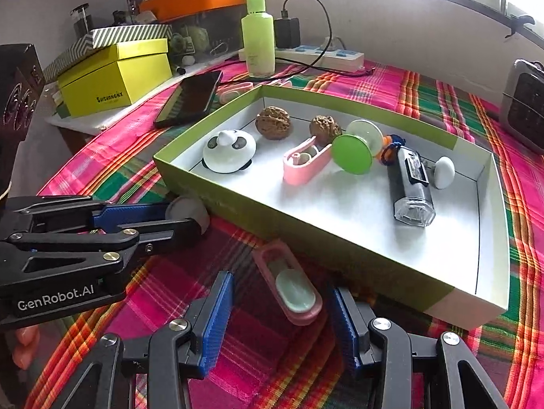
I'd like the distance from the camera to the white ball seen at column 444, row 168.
15.1 centimetres.
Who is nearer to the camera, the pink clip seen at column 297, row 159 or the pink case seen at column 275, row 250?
The pink case.
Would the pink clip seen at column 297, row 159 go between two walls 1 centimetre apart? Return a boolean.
False
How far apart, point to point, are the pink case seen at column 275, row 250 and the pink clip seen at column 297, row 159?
8.2 centimetres.
